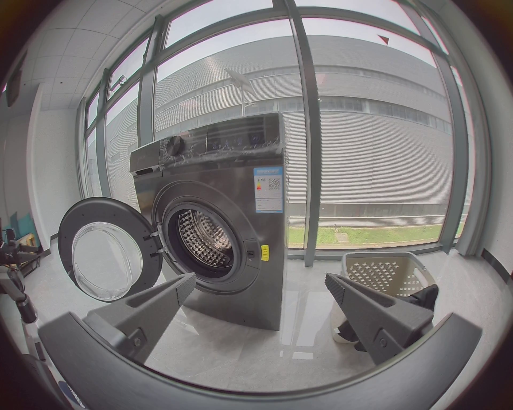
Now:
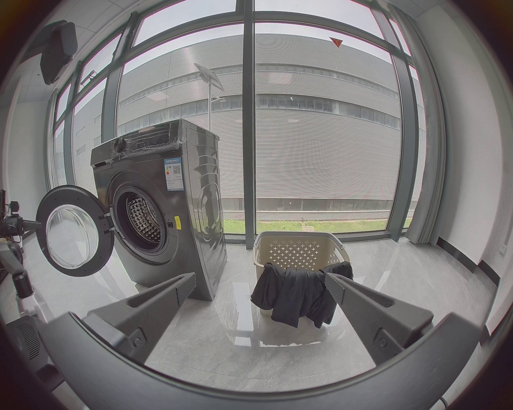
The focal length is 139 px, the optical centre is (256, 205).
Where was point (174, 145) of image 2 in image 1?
[275, 149]
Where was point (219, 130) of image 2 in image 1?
hidden
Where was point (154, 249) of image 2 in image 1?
[220, 278]
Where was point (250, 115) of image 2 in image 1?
[317, 117]
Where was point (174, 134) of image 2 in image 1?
[274, 133]
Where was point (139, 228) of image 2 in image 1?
[195, 250]
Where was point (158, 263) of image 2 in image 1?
[223, 293]
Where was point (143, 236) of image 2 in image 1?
[202, 260]
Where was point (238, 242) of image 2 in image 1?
[295, 258]
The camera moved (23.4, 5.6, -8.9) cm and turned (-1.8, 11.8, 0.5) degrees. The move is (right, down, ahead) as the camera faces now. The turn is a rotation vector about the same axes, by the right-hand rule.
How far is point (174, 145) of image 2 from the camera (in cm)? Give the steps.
Same point in image 1: (275, 149)
Lens distortion: too large to triangulate
Depth ≈ 37.4 cm
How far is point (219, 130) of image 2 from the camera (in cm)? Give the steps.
Same point in image 1: hidden, so can't triangulate
Depth ≈ 94.8 cm
